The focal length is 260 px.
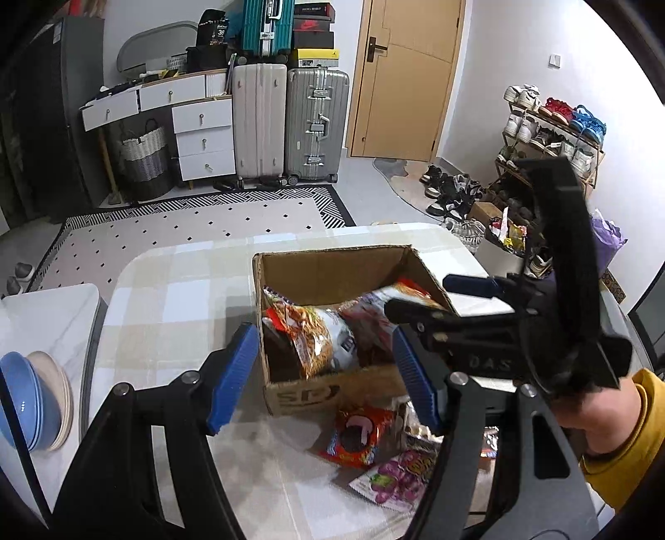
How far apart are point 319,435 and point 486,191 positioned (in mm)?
1822

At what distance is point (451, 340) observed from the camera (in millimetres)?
128

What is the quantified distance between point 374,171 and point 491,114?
3.616ft

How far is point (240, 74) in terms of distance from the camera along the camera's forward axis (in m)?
0.992

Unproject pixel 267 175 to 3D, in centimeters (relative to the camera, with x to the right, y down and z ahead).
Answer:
(-35.4, -50.7, 144.1)

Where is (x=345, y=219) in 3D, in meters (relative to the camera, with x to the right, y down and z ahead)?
(0.096, -0.207, 1.280)

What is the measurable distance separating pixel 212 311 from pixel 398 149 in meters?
2.147

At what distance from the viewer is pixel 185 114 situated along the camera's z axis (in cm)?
104.4

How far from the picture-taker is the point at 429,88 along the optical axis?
1673 millimetres

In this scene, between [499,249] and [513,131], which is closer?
[499,249]

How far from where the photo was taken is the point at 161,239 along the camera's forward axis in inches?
42.01

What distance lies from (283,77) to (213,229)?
0.865 metres

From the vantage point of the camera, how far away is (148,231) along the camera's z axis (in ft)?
3.599

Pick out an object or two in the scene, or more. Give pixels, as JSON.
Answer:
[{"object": "purple candy bag", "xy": [395, 478]}]

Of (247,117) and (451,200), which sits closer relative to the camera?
(247,117)

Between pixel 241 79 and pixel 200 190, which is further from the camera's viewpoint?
pixel 200 190

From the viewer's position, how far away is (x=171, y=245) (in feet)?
3.420

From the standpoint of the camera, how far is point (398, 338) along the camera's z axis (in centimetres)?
10.6
